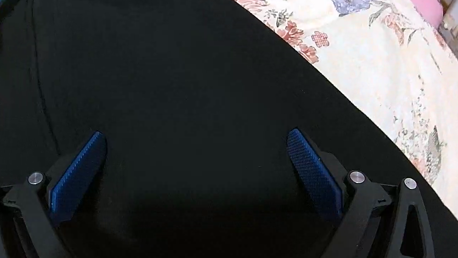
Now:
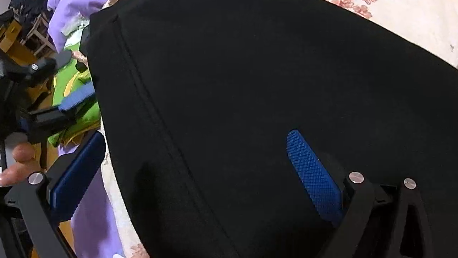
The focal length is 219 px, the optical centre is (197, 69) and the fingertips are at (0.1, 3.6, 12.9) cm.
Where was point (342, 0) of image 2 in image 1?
[289, 33]
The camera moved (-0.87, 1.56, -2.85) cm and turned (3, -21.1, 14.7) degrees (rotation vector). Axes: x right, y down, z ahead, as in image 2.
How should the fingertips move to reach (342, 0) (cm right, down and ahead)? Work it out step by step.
Same point in image 1: (289, 33)
Lens distortion: too large to triangulate
Depth: about 16.7 cm
Right of the camera: about 13.7 cm
Down from the camera: about -6.5 cm
From the fingertips = (right, down, depth) - fingertips = (13.7, -6.5, 16.7) - (0.1, 3.6, 12.9) = (13.6, -10.1, 3.8) cm
Between the fingers? no
